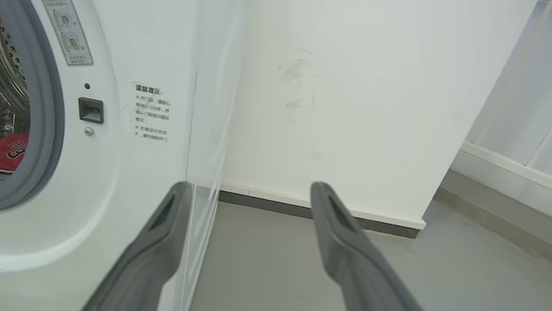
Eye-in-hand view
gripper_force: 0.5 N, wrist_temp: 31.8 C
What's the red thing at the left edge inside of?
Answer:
It's inside the drum of the front-loading machine.
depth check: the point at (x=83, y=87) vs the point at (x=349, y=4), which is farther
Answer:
point at (x=349, y=4)
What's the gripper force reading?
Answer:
The gripper force reads 0.5 N.
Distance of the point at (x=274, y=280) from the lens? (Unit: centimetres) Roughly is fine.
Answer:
75
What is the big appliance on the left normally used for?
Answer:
It's a front-loading laundry machine, used for doing clothes and other laundry.
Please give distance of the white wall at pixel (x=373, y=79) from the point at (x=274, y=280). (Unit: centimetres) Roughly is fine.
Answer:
60
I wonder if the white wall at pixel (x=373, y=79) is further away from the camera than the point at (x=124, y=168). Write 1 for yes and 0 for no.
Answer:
1
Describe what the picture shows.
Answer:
A two-fingered gripper points at a grey floor and a scuffed white wall, with a white front-loading laundry machine on the left.
